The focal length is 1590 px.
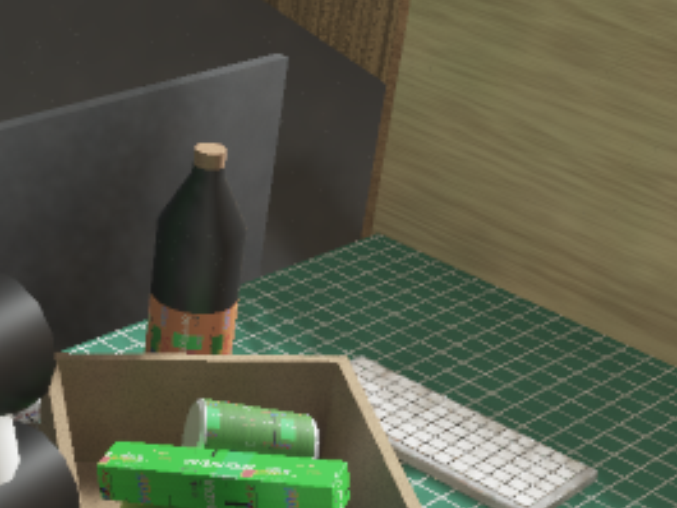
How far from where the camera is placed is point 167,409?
1549 mm

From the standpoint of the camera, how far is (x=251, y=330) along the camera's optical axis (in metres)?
1.867

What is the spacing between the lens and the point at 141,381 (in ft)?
5.013

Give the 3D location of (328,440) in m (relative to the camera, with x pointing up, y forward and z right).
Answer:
(-0.186, 1.596, -0.010)

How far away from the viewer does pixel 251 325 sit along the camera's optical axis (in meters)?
1.879

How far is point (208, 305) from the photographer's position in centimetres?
154.8

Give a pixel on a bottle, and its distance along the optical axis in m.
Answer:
(197, 264), 1.527 m

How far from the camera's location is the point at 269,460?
1.350m

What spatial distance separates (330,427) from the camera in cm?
158.8

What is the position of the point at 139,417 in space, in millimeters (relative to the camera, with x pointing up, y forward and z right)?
(-160, 1545, -193)

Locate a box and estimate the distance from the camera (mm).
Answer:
(226,481), 1328 mm

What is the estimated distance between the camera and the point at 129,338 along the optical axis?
180.7 cm

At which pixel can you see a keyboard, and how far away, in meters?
(471,448), 1.666 meters
